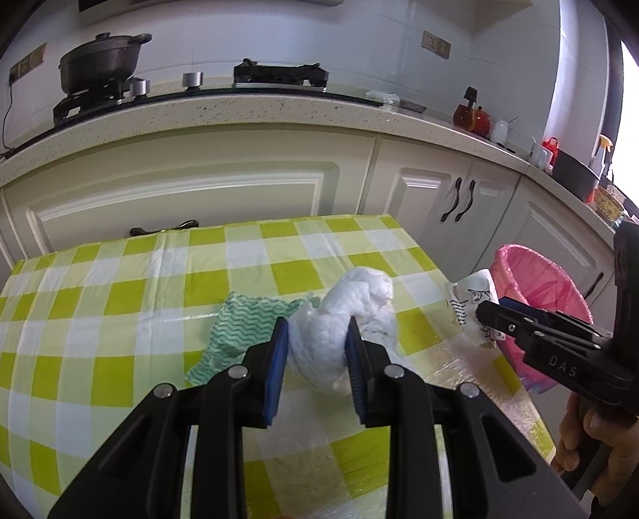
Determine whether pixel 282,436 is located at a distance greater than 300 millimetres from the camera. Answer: No
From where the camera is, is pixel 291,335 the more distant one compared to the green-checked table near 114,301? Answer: No
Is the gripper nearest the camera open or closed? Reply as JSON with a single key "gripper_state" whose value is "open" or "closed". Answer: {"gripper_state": "open"}
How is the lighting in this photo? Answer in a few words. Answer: Bright indoor light, with daylight at right
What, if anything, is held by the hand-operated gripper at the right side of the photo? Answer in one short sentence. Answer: It is holding a crumpled white piece of packaging or paper with dark printing.
